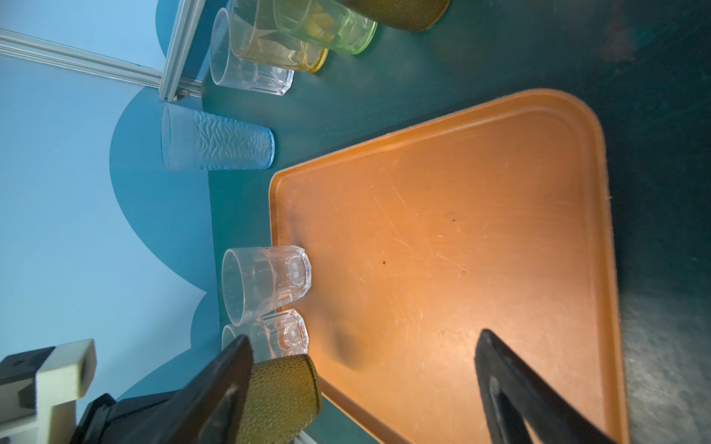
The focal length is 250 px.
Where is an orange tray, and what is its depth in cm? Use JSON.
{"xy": [450, 225], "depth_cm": 19.3}
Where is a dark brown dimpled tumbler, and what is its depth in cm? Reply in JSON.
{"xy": [411, 16], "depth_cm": 18.3}
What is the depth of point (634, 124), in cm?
12.6
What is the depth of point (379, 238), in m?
0.245
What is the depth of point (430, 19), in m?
0.196
